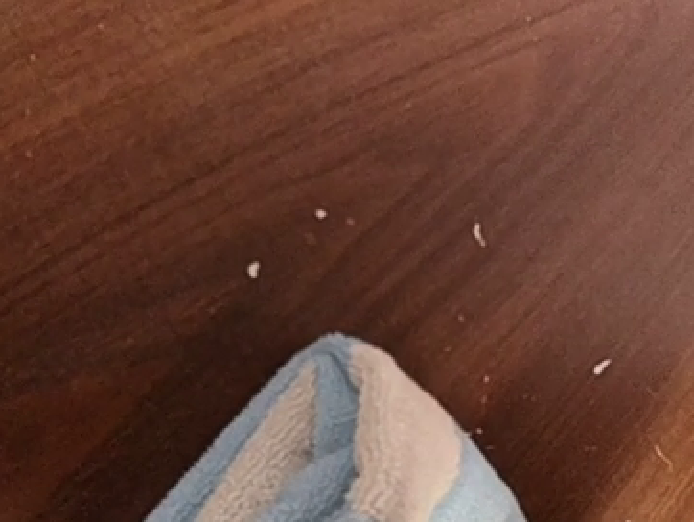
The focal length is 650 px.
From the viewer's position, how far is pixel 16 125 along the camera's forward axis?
0.12m

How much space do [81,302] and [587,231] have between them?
0.15m

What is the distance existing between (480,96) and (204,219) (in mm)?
90

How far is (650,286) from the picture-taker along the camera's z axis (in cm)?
21.8

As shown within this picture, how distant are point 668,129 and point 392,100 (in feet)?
0.44

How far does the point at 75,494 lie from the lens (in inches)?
4.72

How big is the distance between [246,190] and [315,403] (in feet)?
0.16

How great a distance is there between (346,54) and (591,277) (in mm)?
107

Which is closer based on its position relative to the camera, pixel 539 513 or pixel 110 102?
pixel 110 102

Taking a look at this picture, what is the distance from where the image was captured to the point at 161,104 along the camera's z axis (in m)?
0.14

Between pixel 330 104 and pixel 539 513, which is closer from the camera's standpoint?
pixel 330 104

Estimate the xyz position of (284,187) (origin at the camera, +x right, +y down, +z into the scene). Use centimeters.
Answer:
(-1.4, -1.7, 14.8)

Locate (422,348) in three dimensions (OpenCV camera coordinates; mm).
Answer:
(20, 23, 165)

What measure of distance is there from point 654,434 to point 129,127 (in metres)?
0.21

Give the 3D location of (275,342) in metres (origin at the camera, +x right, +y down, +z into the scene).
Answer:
(-0.016, 0.018, 0.145)

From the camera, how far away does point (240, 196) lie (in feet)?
0.47

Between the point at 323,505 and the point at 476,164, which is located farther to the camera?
the point at 476,164

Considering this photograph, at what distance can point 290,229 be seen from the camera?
148 mm

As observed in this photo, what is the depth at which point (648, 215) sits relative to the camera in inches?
8.65

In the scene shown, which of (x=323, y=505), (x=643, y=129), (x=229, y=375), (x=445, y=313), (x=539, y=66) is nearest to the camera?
(x=323, y=505)

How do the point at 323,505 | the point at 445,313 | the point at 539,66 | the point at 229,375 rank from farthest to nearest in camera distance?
the point at 539,66, the point at 445,313, the point at 229,375, the point at 323,505

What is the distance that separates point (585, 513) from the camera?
0.20 meters

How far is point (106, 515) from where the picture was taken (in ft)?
0.40
